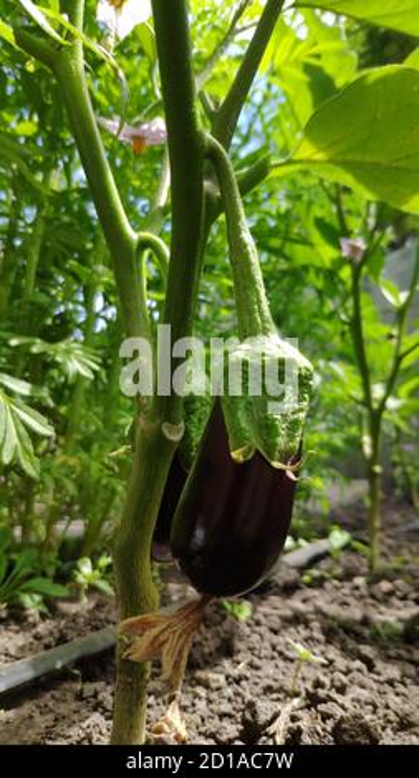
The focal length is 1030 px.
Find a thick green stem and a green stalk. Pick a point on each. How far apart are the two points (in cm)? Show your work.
Thick green stem: at (138, 571), depth ≈ 55.7 cm
Green stalk: at (240, 252), depth ≈ 53.0 cm
Difference in the image plane ≈ 17.9 cm
Depth difference = 55.7 - 53.0 = 2.7 cm
Distance = √(difference in the image plane² + depth difference²) = √(17.9² + 2.7²) = 18.1 cm
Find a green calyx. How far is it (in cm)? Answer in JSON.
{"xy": [257, 350], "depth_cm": 50.4}
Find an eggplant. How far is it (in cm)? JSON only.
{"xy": [231, 517], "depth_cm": 51.1}
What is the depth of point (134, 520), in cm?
54.7
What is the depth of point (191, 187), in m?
0.523
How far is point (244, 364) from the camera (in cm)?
49.5
